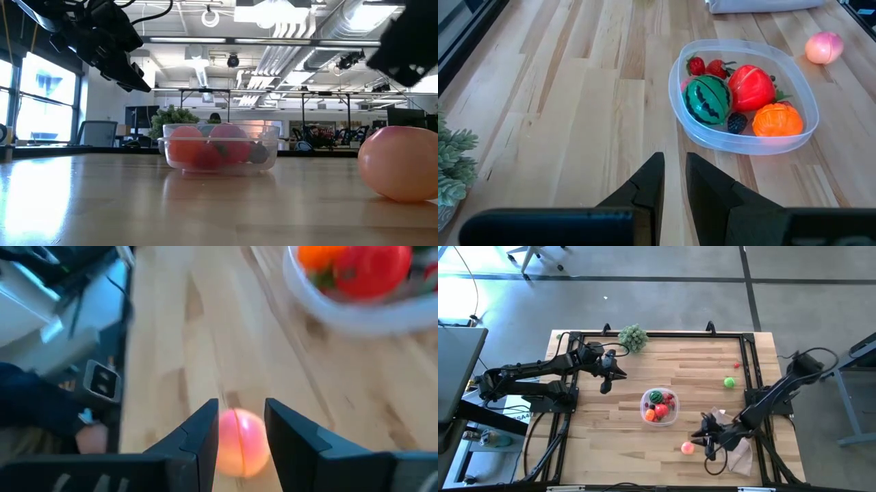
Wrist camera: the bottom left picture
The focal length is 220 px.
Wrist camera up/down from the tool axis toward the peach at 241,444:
Down
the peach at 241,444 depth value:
16 cm
